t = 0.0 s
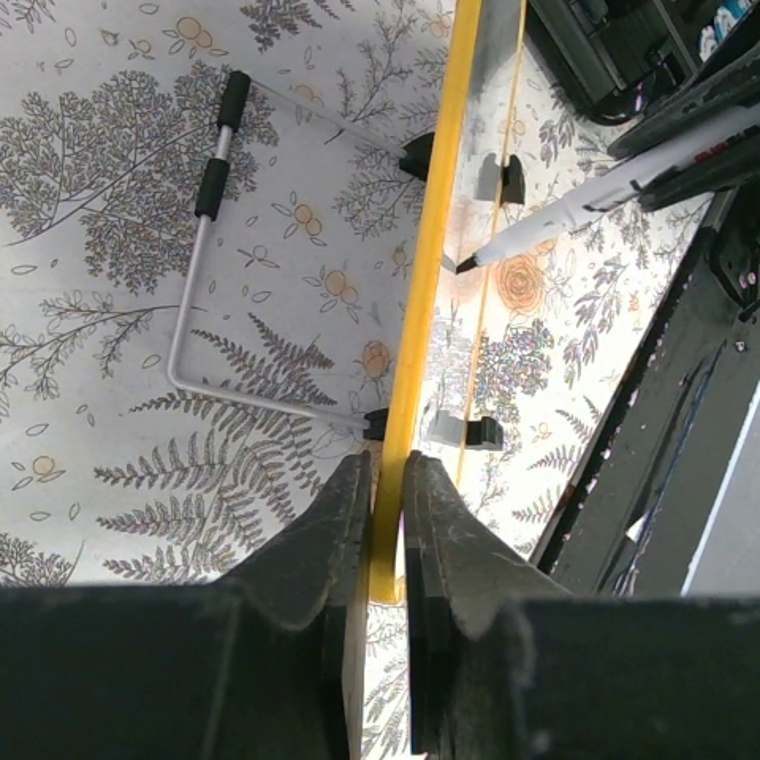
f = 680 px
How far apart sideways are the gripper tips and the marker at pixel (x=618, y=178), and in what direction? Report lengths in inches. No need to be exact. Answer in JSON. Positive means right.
{"right_in": 2}
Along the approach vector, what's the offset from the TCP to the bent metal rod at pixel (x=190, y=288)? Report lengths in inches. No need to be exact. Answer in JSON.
{"estimate_in": 6}
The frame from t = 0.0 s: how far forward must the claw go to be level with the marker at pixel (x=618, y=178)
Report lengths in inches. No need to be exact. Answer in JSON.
{"estimate_in": 3}
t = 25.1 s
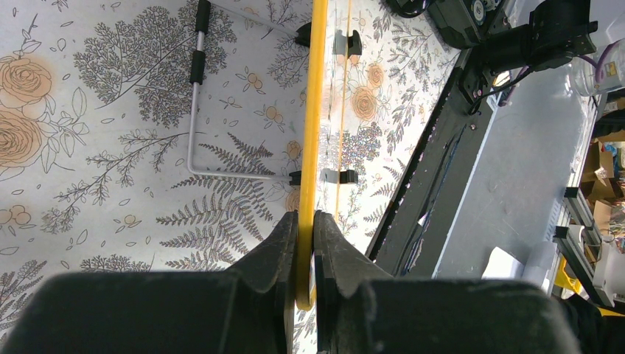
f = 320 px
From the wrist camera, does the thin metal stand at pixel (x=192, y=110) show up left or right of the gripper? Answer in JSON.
{"estimate": "left"}
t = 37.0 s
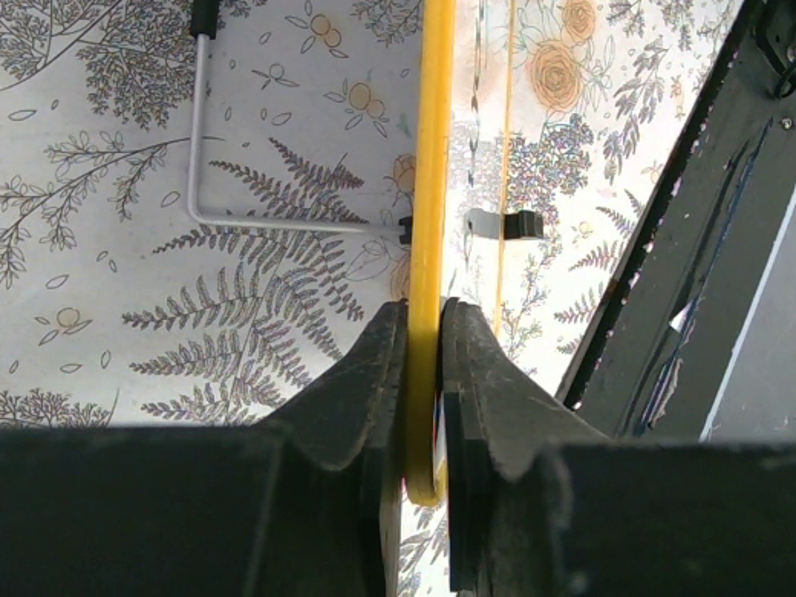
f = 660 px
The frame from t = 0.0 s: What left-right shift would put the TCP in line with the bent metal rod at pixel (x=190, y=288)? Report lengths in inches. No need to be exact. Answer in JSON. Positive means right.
{"right_in": -4}
